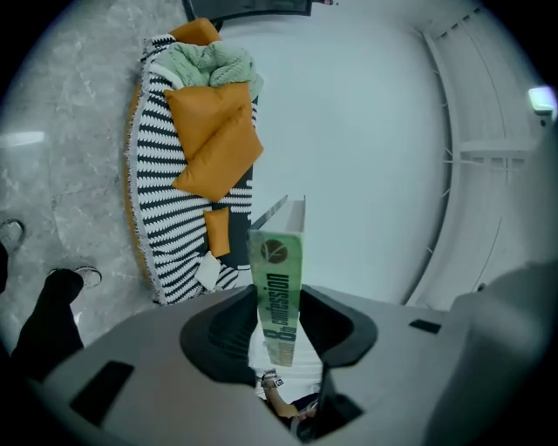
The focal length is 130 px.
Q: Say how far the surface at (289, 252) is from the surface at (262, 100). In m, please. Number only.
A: 1.168
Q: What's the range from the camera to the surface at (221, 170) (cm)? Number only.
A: 66.5
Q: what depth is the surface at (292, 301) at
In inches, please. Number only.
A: 3.9
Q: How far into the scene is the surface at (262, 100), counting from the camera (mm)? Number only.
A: 773
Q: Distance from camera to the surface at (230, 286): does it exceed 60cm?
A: Yes
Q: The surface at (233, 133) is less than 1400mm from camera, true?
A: Yes
